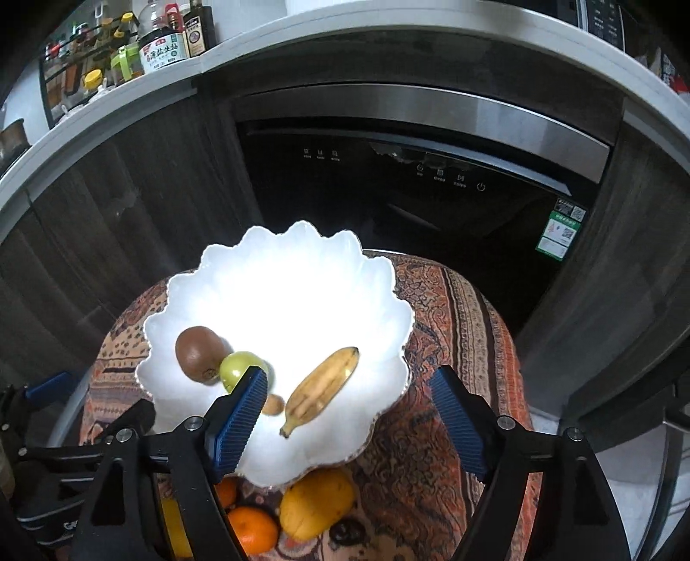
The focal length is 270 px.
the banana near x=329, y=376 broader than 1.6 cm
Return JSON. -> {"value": true}
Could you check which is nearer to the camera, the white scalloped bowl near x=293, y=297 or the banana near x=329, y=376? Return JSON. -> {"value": "banana"}
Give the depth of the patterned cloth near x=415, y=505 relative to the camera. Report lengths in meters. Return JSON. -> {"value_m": 0.172}
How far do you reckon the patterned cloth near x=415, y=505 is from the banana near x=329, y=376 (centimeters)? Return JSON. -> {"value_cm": 14.3}
